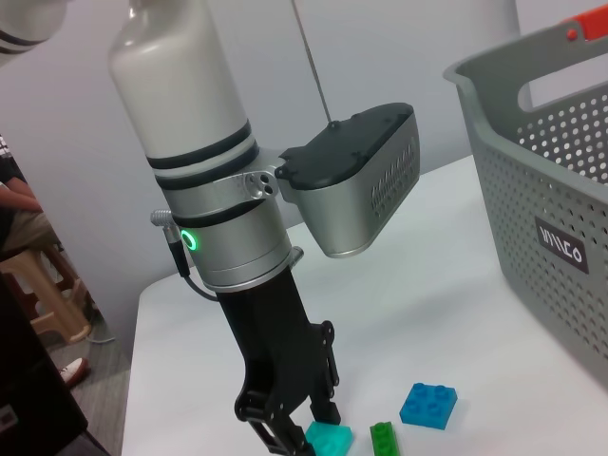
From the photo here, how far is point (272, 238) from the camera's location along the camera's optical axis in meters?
0.330

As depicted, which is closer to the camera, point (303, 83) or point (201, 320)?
point (201, 320)

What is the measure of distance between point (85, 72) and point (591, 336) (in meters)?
0.611

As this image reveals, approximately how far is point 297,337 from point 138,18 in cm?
20.6

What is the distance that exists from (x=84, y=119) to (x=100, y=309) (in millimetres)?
254

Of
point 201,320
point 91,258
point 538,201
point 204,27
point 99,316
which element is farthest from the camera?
point 99,316

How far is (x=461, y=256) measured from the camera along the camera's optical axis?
1.904 feet

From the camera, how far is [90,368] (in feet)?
6.114

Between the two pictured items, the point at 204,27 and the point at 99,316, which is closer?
the point at 204,27

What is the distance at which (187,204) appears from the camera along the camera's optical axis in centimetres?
31.2

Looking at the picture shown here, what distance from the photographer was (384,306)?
0.546 meters

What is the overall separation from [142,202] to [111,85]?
0.151 m

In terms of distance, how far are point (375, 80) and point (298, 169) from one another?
53.0 cm

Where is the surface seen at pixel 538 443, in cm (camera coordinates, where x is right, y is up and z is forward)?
(14.1, -13.2, 36.1)

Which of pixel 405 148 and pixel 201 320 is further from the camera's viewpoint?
pixel 201 320

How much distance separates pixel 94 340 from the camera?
2020 millimetres

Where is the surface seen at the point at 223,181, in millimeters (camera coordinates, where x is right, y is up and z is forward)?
(-46, 26, 305)

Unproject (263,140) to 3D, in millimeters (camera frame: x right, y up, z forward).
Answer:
(-64, 123, 786)

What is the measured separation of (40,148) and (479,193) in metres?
0.538

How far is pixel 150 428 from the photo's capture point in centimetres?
49.9

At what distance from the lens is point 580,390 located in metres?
0.385

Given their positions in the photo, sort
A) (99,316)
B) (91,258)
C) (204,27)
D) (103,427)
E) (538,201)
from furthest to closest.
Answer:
(99,316)
(103,427)
(91,258)
(538,201)
(204,27)

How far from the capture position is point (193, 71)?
11.18 inches
